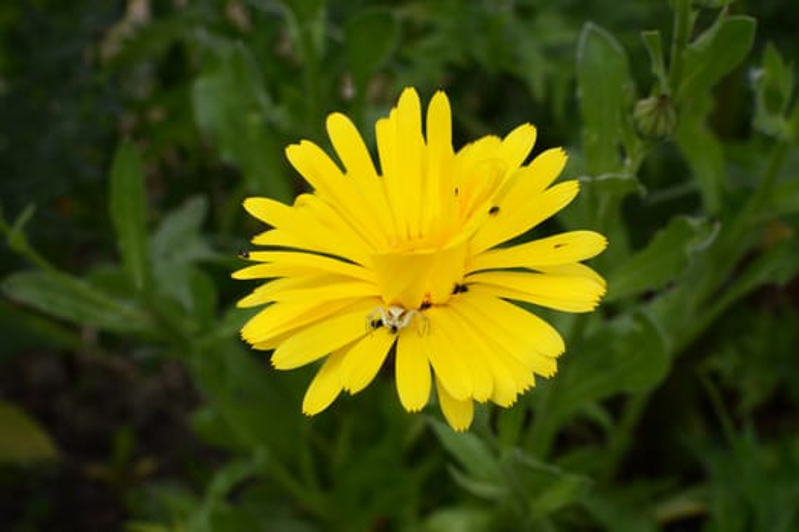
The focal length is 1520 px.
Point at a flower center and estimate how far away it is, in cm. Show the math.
Position in the image: (419, 274)
Opposite edges: (378, 283), (464, 263)
Size in the image = √((464 − 378)² + (283 − 263)²) = 88 px
True size ≈ 1.3 cm
Distance = focal length × true size ÷ size in the image = 1520 × 1.3 ÷ 88 = 22.5 cm
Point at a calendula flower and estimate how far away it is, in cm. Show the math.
Position in the image: (417, 265)
Opposite edges: (238, 277), (606, 243)
Size in the image = √((606 − 238)² + (277 − 243)²) = 370 px
True size ≈ 5.5 cm
Distance = focal length × true size ÷ size in the image = 1520 × 5.5 ÷ 370 = 22.6 cm
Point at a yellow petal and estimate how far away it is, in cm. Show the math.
Position in the image: (309, 291)
Opposite edges: (236, 304), (373, 286)
Size in the image = √((373 − 236)² + (304 − 286)²) = 138 px
True size ≈ 2.1 cm
Distance = focal length × true size ÷ size in the image = 1520 × 2.1 ÷ 138 = 23.1 cm
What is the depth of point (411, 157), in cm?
23.3
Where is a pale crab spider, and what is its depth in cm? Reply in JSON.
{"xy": [394, 319], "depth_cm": 22.5}
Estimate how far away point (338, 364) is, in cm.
22.7
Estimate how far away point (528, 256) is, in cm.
22.4
